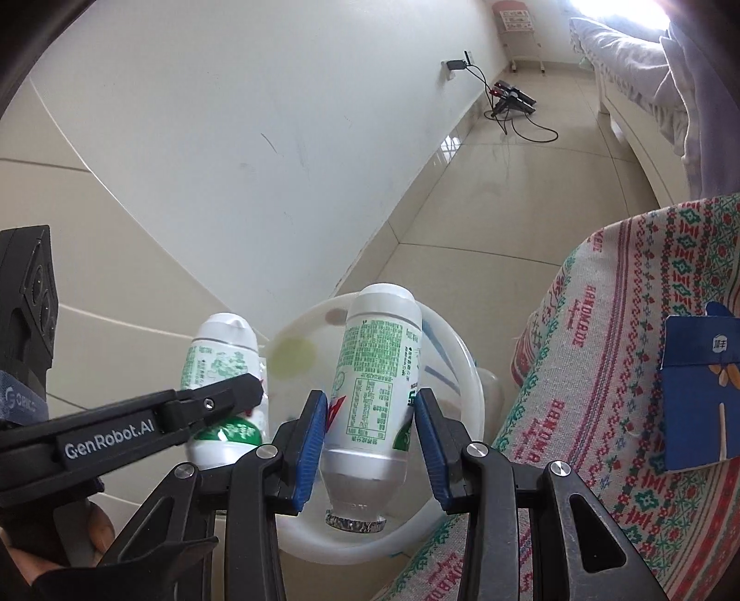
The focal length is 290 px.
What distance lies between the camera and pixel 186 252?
31.7cm

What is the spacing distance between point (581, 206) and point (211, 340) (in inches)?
31.35

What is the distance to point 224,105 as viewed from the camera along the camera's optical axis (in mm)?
282

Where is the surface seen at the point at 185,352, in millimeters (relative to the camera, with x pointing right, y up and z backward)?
(-194, -28, -251)

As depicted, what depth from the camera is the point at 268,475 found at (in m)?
0.07

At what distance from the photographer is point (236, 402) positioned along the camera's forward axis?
0.12 m

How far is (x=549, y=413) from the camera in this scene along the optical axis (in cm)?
10.7

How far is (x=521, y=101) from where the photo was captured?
85.0 cm

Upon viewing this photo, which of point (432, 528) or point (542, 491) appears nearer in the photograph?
point (542, 491)

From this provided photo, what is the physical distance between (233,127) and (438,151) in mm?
674

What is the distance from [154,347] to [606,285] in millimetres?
363

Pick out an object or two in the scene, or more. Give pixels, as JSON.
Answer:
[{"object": "patterned cloth", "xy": [624, 370]}, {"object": "blue carton", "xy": [698, 389]}]

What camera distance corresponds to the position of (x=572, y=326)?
0.399 ft

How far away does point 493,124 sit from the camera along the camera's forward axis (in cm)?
91.0

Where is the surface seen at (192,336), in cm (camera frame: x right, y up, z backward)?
(-18.7, -1.2, -25.7)

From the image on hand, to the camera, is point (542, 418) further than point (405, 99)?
No

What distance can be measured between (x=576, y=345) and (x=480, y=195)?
709 millimetres

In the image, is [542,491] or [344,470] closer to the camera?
[542,491]
